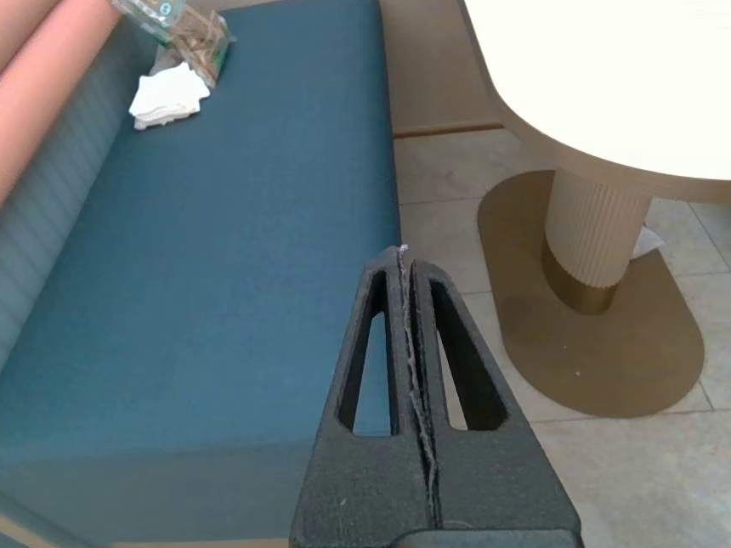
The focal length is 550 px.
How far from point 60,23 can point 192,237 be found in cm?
40.1

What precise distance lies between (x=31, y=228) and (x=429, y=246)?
0.872 metres

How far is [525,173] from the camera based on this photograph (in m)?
1.522

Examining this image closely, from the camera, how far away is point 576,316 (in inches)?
47.02

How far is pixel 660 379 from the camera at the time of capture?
1.075m

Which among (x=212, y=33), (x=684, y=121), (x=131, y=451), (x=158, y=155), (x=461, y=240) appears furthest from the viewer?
(x=461, y=240)

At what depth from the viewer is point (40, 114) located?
30.23 inches

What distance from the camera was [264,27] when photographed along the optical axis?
4.162 ft

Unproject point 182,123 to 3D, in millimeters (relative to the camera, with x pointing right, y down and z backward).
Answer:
(-343, -280, -1025)

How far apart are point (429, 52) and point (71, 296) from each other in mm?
1146

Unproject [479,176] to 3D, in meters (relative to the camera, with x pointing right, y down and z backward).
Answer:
(0.311, -0.268, -1.534)

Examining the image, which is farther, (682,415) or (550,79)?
(682,415)

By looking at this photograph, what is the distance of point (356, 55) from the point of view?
3.672 feet

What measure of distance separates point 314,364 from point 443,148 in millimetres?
1150

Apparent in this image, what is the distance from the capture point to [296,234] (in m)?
0.783

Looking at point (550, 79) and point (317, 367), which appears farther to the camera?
point (317, 367)

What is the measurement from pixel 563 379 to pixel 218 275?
720 mm

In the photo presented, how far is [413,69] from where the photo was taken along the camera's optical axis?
155.0cm

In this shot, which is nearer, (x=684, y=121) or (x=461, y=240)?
(x=684, y=121)

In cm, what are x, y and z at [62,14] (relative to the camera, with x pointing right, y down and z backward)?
(-47.5, -40.6, -85.5)

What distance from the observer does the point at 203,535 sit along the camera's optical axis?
79.7 cm

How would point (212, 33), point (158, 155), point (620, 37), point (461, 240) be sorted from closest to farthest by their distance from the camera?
point (620, 37), point (158, 155), point (212, 33), point (461, 240)

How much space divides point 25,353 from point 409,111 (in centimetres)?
125.6
